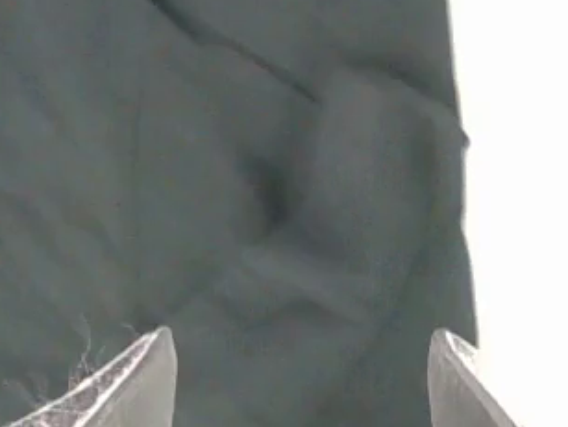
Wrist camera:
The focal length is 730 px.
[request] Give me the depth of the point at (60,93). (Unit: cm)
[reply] about 29.4 cm
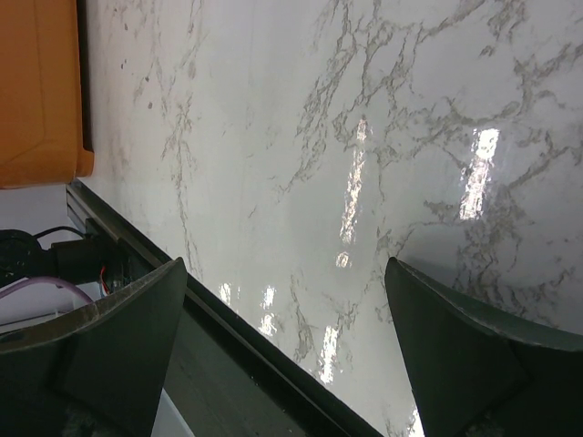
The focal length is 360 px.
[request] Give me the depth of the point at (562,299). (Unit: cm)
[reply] about 10.8 cm
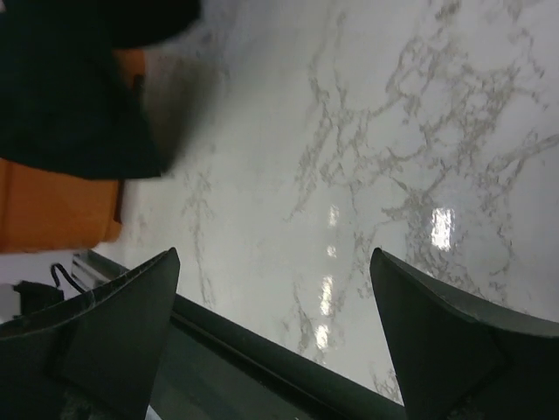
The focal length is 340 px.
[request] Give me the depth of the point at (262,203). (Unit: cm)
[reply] about 30.0 cm
